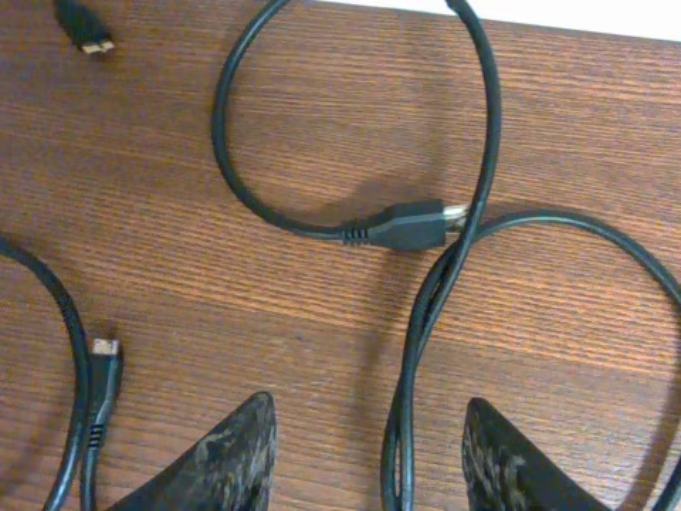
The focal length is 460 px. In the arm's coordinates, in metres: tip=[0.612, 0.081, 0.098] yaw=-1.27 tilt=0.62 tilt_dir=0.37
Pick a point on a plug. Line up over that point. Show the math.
Plug: at (406, 226)
Where the gripper would land: (388, 373)
Offset right in the picture ≈ 0.007 m
Offset up in the picture ≈ 0.060 m
Picture right, in the arm's axes = (cos(yaw), sin(yaw)) = (cos(-1.27), sin(-1.27)) = (0.296, -0.955)
Picture up, in the arm's axes = (-sin(yaw), cos(yaw)) = (0.955, 0.296)
Move = offset right * picture right + offset up * picture up = 0.007 * (0.296, -0.955) + 0.060 * (0.955, 0.296) = (0.059, 0.011) m
Target = tip + move = (0.612, 0.081) + (0.059, 0.011) = (0.671, 0.092) m
Length of the move = sqrt(0.059^2 + 0.011^2) = 0.060 m
Lined up before moving (within 0.02 m)? 0.060 >= 0.02, so no
